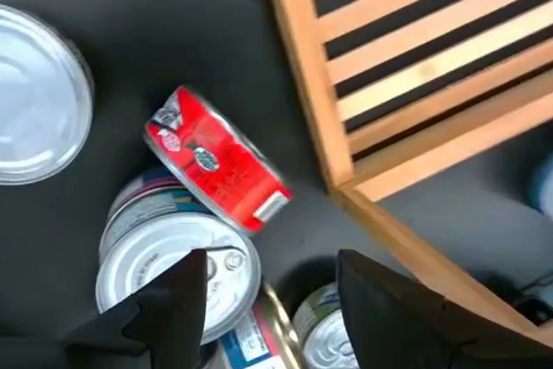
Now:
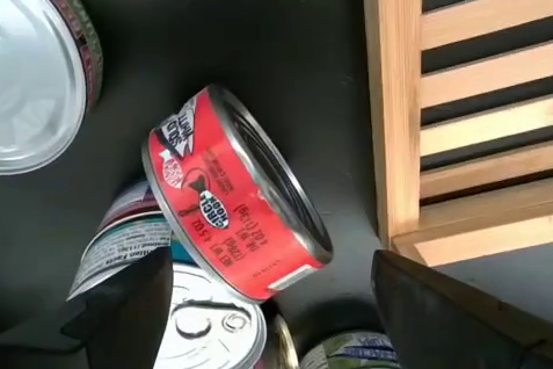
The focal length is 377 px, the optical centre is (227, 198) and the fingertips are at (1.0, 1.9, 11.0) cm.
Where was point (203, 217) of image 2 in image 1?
[200, 166]
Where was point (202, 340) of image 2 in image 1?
[211, 283]
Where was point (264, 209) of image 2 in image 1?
[242, 151]
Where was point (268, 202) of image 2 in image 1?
[243, 147]
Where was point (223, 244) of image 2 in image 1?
[217, 182]
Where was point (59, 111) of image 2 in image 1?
[70, 123]
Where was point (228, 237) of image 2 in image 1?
[220, 176]
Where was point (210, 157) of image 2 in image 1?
[196, 125]
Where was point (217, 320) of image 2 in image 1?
[220, 262]
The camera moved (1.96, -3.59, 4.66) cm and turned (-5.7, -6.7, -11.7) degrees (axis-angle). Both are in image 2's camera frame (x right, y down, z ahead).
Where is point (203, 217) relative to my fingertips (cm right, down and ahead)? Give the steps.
Match in image 1: (200, 166)
Lens distortion: small
Corrected for the turn = (200, 166) rotated by (5.7, 6.7, 11.7) degrees = (255, 128)
Parallax in y = 128 - 217 = -89 px
Pixels from centre = 128 - 198 = -70 px
Depth = (focal length * move down - pixels from centre * move ahead) / parallax = (377 * (-3.59) - (-70) * 4.66) / (-89) = (-1353.43 - (-326.2)) / (-89) = -1027.23 / (-89) = 11.5 cm
Right of the camera = (x - centre x) * depth / focal length = (203 - 227) * 11.5 / 377 = -0.7 cm
Down from the camera = (y - centre y) * depth / focal length = (217 - 198) * 11.5 / 377 = 0.6 cm
From the fingertips = (right, down, depth) - fingertips = (-0.7, 0.6, 11.5) - (1.0, 1.9, 11.0) = (-1.7, -1.3, 0.5) cm
Between the fingers? maybe
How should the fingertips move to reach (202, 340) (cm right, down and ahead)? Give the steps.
Match in image 1: (211, 283)
Lens distortion: small
Corrected for the turn = (211, 283) rotated by (5.7, 6.7, 11.7) degrees = (242, 244)
Parallax in y = 244 - 340 = -96 px
Pixels from centre = 244 - 198 = 46 px
Depth = (focal length * move down - pixels from centre * move ahead) / parallax = (377 * (-3.59) - 46 * 4.66) / (-96) = (-1353.43 - 214.36) / (-96) = -1567.79 / (-96) = 16.3 cm
Right of the camera = (x - centre x) * depth / focal length = (202 - 227) * 16.3 / 377 = -1.1 cm
Down from the camera = (y - centre y) * depth / focal length = (340 - 198) * 16.3 / 377 = 6.1 cm
From the fingertips = (right, down, depth) - fingertips = (-1.1, 6.1, 16.3) - (1.0, 1.9, 11.0) = (-2.1, 4.2, 5.3) cm
Between the fingers? no
